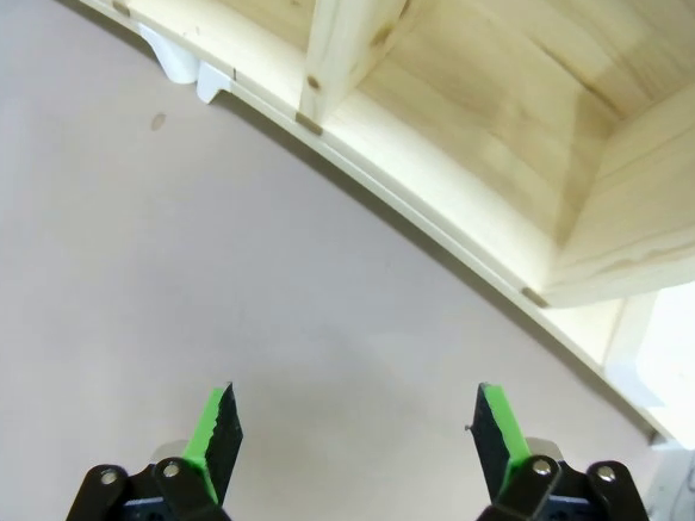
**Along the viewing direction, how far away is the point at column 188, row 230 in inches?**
The point at column 188, row 230 sits about 12.0 in away.

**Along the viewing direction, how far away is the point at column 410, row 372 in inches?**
The point at column 410, row 372 sits about 12.4 in away.

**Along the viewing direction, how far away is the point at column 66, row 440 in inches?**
The point at column 66, row 440 sits about 10.1 in away.

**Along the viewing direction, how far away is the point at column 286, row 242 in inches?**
The point at column 286, row 242 sits about 12.5 in away.

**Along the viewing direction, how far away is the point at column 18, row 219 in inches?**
The point at column 18, row 219 sits about 11.0 in away.

